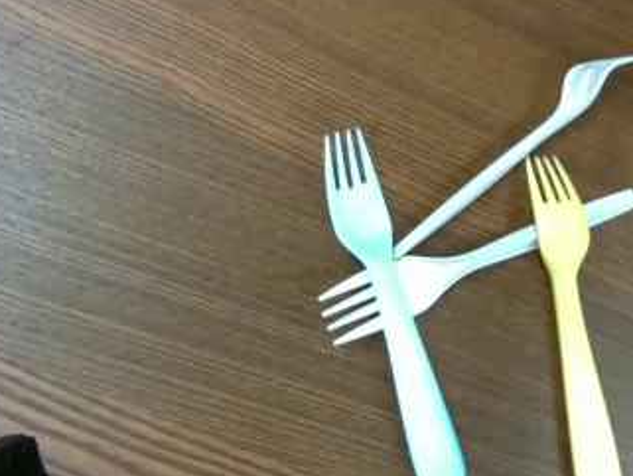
### Consider two statements: the yellow fork at pixel (555,198) is to the right of the white fork at pixel (353,190), and the yellow fork at pixel (555,198) is to the left of the white fork at pixel (353,190). Which statement holds, the first claim or the second claim?
The first claim

### Working leftmost-first in the camera view, which should be grasped before the other, the yellow fork at pixel (555,198) or the white fork at pixel (353,190)?
The white fork

